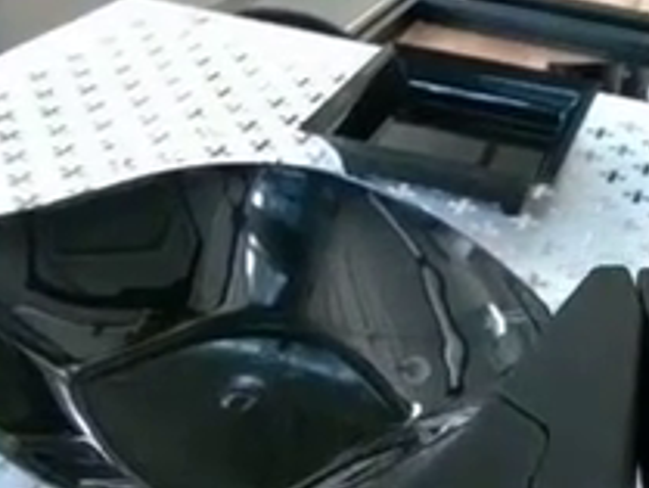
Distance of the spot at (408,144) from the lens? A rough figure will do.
28 centimetres
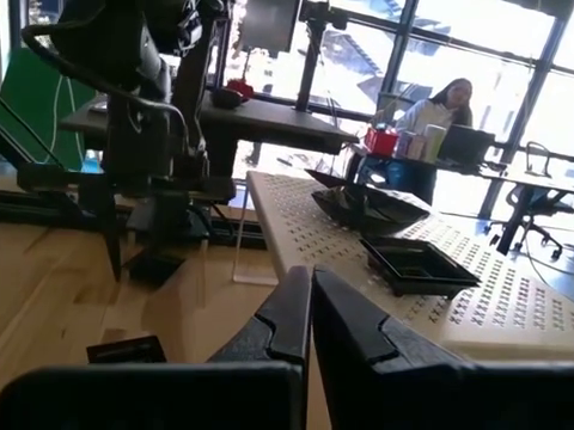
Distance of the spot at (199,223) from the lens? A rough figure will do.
61 centimetres
